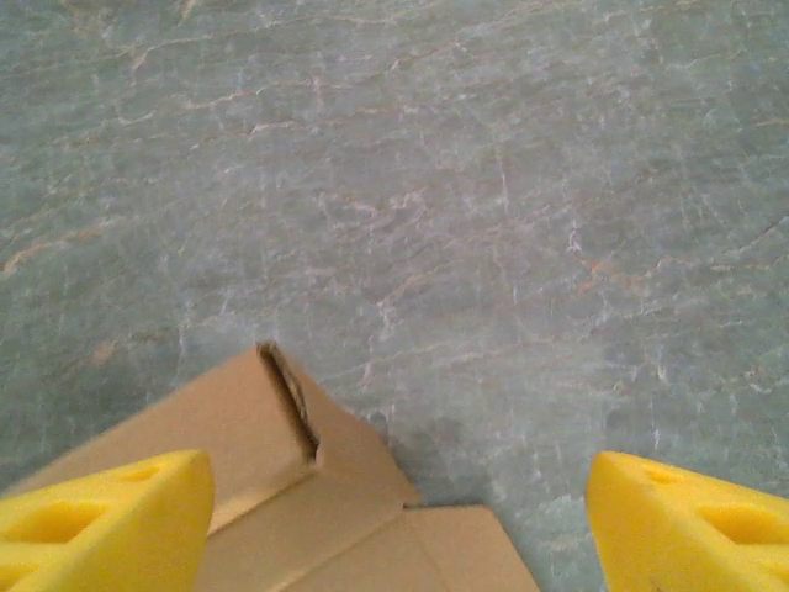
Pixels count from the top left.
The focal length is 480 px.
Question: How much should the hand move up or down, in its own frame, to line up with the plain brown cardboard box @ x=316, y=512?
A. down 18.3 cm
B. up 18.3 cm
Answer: A. down 18.3 cm

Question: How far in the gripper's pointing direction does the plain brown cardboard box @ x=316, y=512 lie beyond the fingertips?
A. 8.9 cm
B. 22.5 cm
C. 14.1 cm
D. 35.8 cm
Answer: C. 14.1 cm

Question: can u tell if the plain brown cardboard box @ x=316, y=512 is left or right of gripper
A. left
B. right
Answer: A. left

